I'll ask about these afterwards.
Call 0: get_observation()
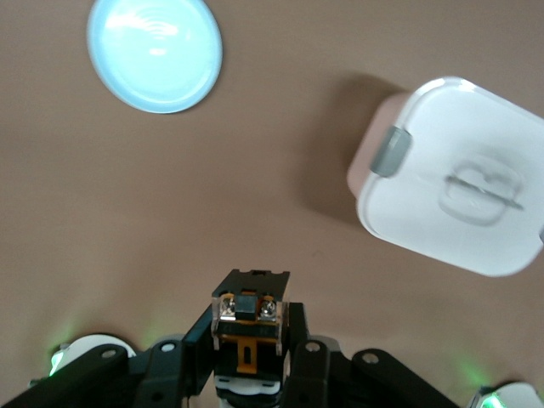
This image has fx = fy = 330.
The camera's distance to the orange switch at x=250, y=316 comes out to 0.128 meters.
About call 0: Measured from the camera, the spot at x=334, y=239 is 0.656 meters away.
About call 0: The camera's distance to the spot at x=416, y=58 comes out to 0.545 meters.
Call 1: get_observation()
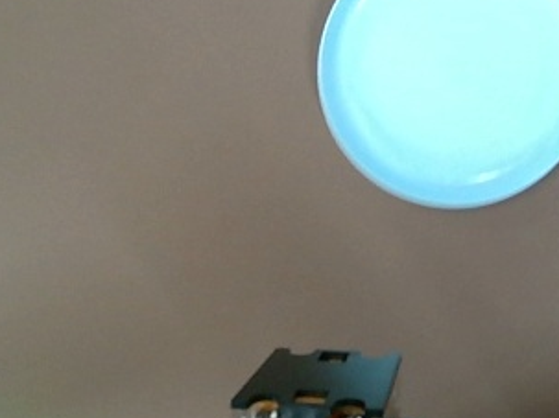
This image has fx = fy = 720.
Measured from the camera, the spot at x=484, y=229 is 0.515 meters away.
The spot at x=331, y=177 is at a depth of 0.531 meters.
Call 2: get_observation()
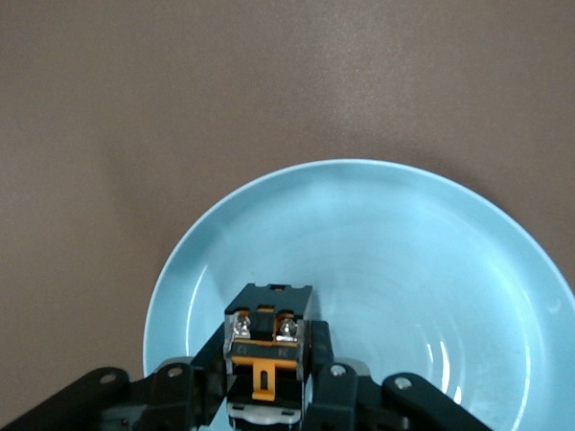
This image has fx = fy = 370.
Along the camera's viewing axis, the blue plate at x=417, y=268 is 0.160 meters out.
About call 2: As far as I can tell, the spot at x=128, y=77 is 0.184 meters from the camera.
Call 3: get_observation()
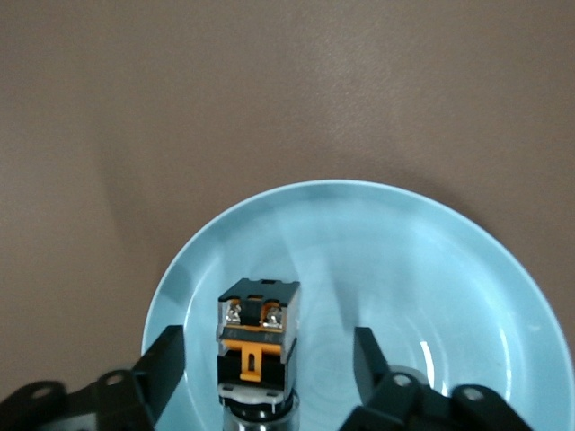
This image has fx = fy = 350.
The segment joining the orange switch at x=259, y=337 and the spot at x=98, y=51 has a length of 0.165 meters.
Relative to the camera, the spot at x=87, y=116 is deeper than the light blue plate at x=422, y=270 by 0.029 meters.
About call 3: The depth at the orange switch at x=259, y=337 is 0.141 meters.
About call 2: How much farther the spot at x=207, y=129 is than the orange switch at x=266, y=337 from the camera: 0.047 meters.
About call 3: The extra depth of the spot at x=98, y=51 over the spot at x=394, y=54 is 0.025 meters.
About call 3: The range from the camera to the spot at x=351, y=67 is 0.157 meters.
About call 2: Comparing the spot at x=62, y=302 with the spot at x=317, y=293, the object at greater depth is the spot at x=62, y=302.
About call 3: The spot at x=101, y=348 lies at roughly 0.196 meters from the camera.
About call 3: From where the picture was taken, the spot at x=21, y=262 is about 0.200 meters away.
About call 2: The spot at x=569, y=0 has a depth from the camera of 0.143 meters.
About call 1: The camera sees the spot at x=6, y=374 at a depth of 0.651 meters.
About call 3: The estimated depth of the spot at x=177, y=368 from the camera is 0.149 meters.
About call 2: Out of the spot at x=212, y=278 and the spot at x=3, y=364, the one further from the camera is the spot at x=3, y=364.
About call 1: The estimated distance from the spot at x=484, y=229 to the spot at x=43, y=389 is 0.404 meters.
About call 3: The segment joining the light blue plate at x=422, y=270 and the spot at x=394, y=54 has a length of 0.097 meters.
